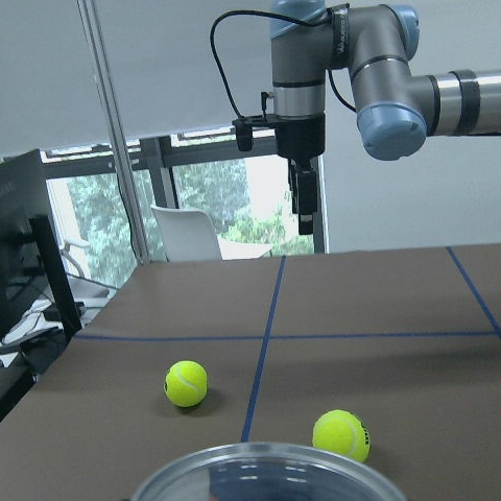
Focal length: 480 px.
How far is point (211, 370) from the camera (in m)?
0.875
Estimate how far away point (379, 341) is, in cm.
89.2
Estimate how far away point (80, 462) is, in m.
0.688
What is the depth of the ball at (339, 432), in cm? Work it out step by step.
Physical size ~ 6.7 cm
Opposite edges: (315, 424), (370, 442)
Size in pixels = sqrt((370 - 315)**2 + (442 - 424)**2) = 58 px
Distance from the camera = focal length * physical size / size in pixels = 480 * 6.7 / 58 = 55.4 cm
